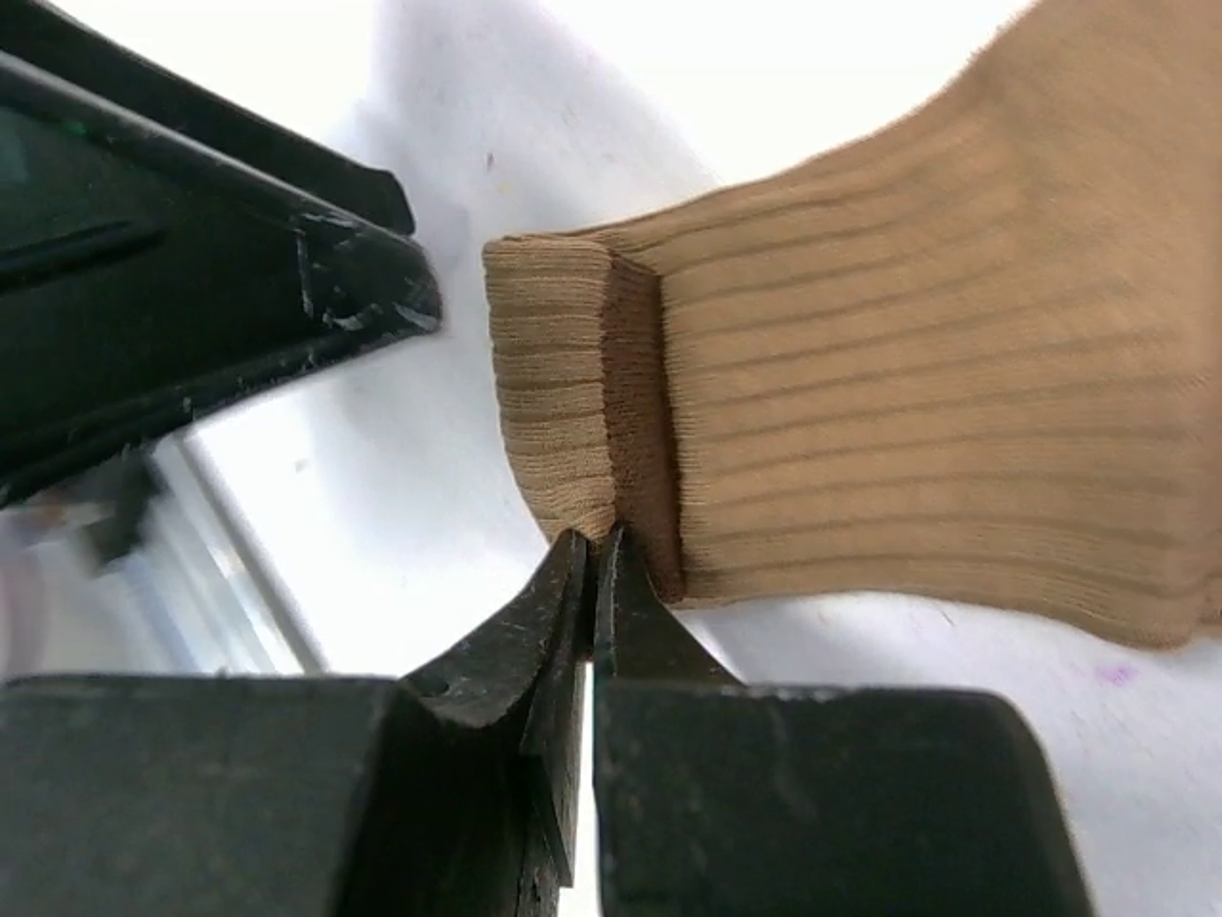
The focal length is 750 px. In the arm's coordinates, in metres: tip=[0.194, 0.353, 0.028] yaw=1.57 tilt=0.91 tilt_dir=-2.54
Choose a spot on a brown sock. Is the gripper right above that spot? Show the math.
Brown sock: pixel (913, 362)
Going straight down, the gripper lands at: (644, 531)
Gap right in the picture ≈ 0.054 m
Gap up in the picture ≈ 0.037 m
Picture right, in the arm's axes = (cos(yaw), sin(yaw)) = (cos(1.57), sin(1.57)) = (0.001, 1.000)
Picture up, in the arm's axes = (-sin(yaw), cos(yaw)) = (-1.000, 0.001)
Move = gap right × picture right + gap up × picture up = 0.054 × (0.001, 1.000) + 0.037 × (-1.000, 0.001) = (-0.037, 0.054) m
New position = tip + move = (0.194, 0.353) + (-0.037, 0.054) = (0.157, 0.407) m
Length of the move = √((-0.037)² + 0.054²) = 0.065 m
Lined up (within 0.02 m)? 0.065 ≥ 0.02, so no
